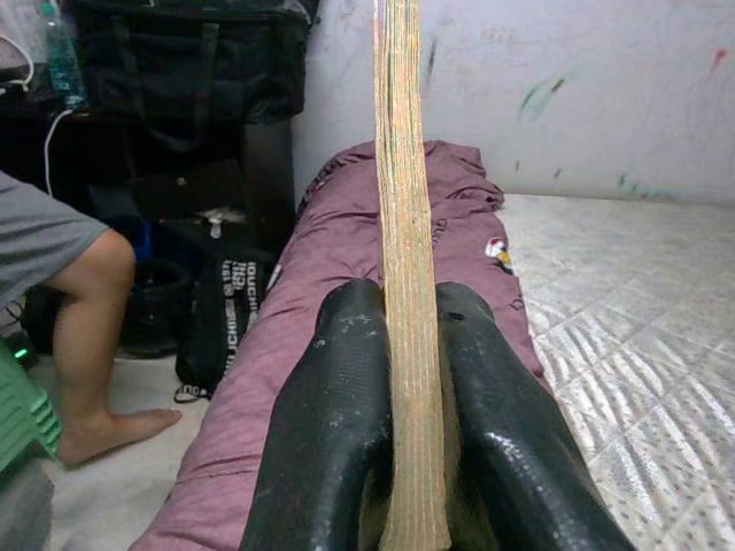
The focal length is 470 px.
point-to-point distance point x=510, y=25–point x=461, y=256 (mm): 691
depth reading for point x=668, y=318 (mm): 817
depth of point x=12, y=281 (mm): 793
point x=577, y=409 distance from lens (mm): 622
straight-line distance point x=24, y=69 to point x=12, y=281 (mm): 664
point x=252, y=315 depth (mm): 1183
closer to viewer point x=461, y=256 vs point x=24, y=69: point x=461, y=256
